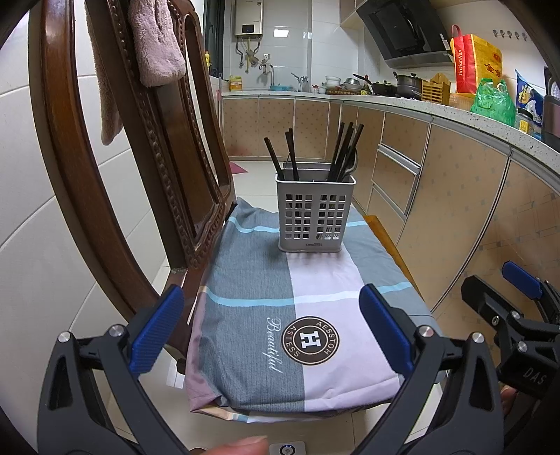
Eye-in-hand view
- depth margin the cloth near (252, 280) over the chair near (135, 131): 7.5 in
- depth margin the spot at pixel (260, 41) over the spot at pixel (369, 181): 27.7 in
- depth margin the spot at pixel (284, 240) over the spot at pixel (285, 187): 2.7 in
- depth margin the spot at pixel (242, 96) over the spot at pixel (364, 158): 26.2 in
- distance camera to the spot at pixel (226, 375): 9.0 in
